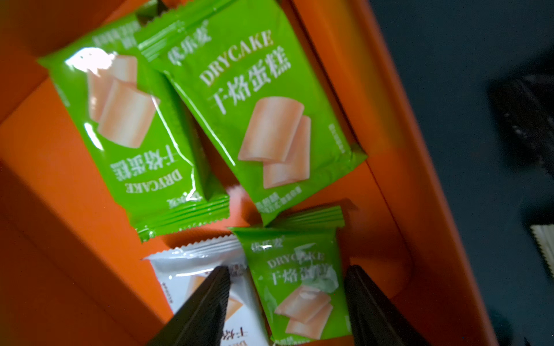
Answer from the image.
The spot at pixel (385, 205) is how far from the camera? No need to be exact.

10 cm

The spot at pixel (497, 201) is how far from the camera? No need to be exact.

10 cm

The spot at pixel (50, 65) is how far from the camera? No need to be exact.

7 cm

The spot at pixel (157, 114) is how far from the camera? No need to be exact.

7 cm

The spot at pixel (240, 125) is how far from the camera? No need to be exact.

7 cm

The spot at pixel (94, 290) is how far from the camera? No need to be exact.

12 cm

